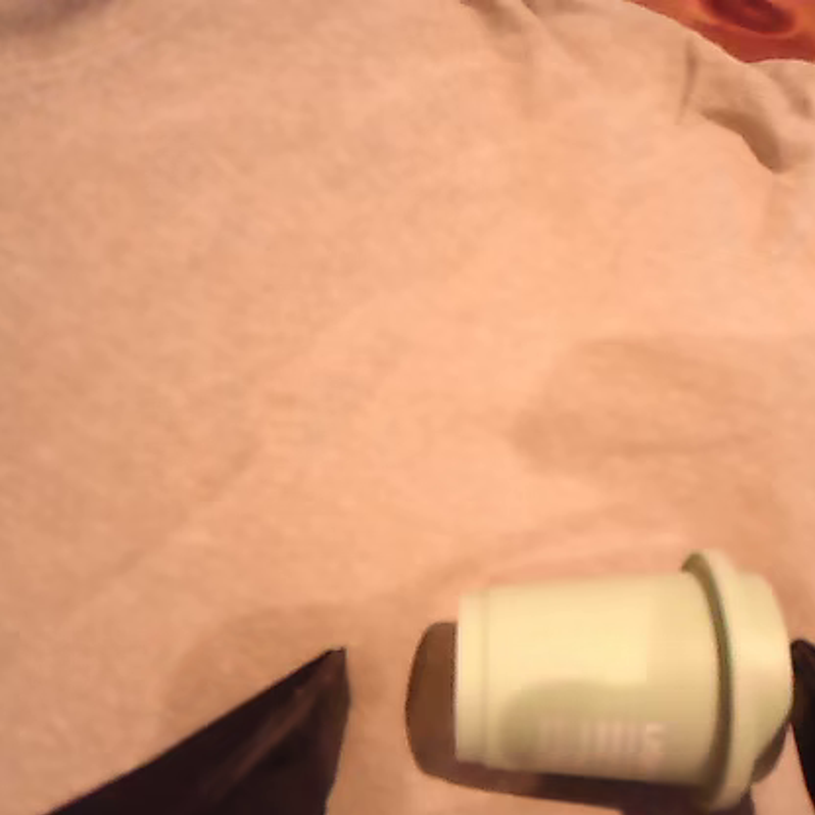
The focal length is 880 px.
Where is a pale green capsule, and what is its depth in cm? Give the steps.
Pixel: (616, 678)
Edge pixels: (455, 679), (790, 679)
Apparent size = 790 - 455 = 335 px
Real size ~ 4.4 cm
Distance from the camera = focal length * real size / apparent size = 880 * 4.4 / 335 = 11.6 cm
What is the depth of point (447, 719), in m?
0.132
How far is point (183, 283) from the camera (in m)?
0.156
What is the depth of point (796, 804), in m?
0.139
